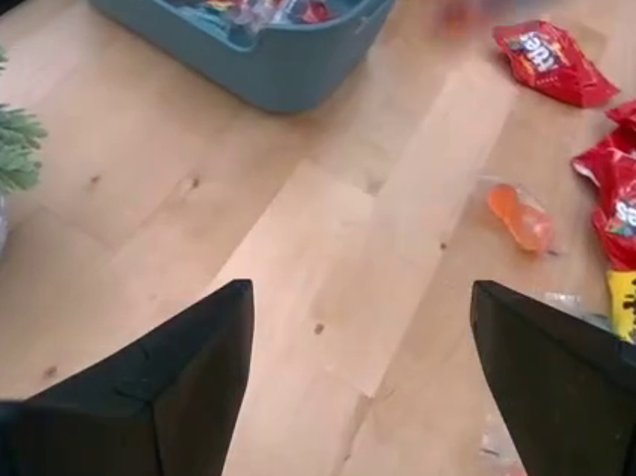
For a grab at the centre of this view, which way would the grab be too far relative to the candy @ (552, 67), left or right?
left

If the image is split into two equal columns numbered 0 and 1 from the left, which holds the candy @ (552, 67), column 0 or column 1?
column 1

